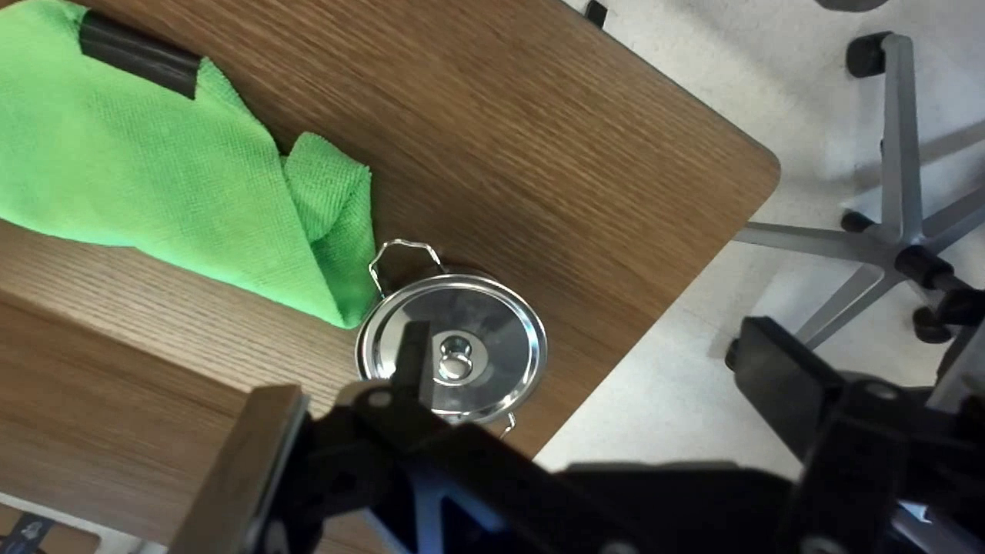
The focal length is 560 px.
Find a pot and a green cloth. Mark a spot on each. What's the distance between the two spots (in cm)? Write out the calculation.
Pot: at (405, 248), depth: about 30.7 cm
Green cloth: at (154, 161), depth: about 25.9 cm
Gap across the image: about 11.4 cm
Depth gap = 30.7 - 25.9 = 4.8 cm
Total distance = sqrt(gap across the image^2 + depth gap^2) = sqrt(11.4^2 + 4.8^2) = 12.4 cm
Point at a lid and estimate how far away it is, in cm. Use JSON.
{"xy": [497, 326], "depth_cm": 29.9}
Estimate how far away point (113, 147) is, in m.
0.26
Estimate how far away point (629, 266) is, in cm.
31.8
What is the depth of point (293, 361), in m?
0.34
